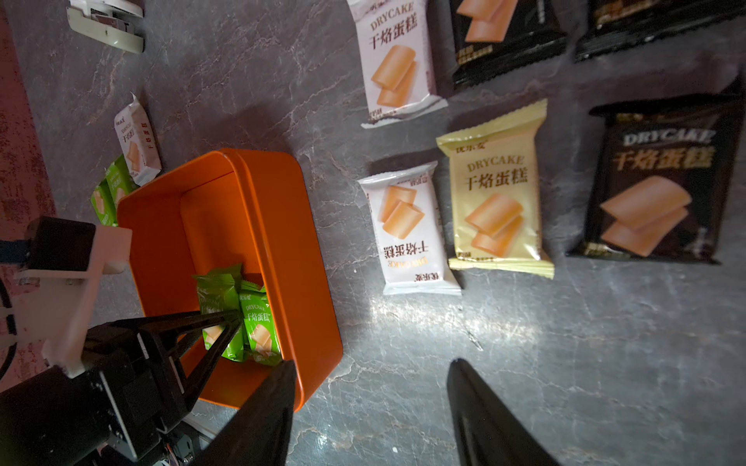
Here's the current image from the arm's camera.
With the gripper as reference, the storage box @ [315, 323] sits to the left.
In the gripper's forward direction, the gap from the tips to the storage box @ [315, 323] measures 0.09 m.
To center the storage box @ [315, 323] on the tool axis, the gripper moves 0.04 m to the left and 0.06 m down.
